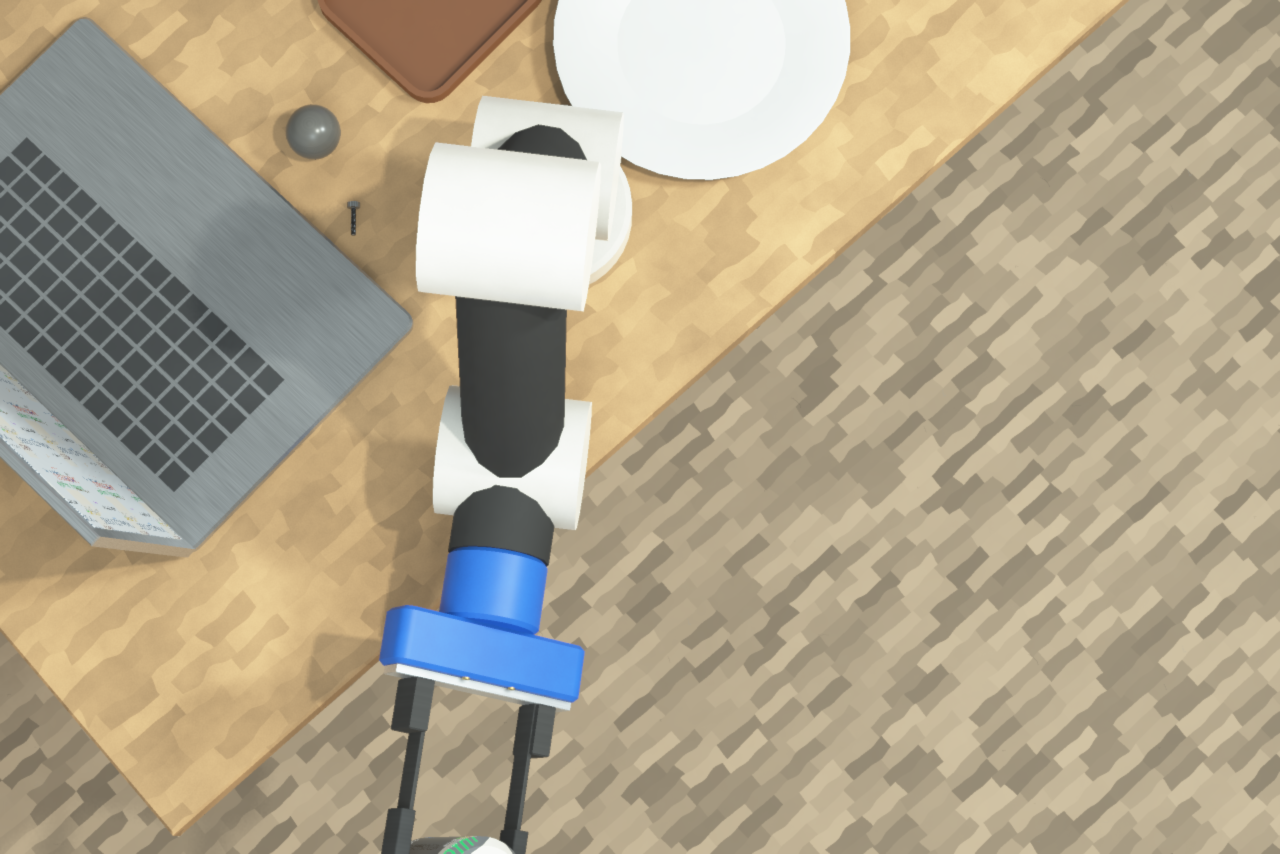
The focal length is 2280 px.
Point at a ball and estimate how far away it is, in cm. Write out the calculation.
Pixel: (313, 131)
Endpoints: (288, 119), (337, 144)
Size in the image = √((337 − 288)² + (144 − 119)²) = 55 px
Actual size ≈ 3.9 cm
Distance from the camera = focal length × actual size / size in the image = 2280 × 3.9 / 55 = 161.7 cm
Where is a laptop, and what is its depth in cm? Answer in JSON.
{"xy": [159, 306], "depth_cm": 163.1}
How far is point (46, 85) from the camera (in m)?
1.662
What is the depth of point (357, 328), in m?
1.629
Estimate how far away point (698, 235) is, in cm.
165.4
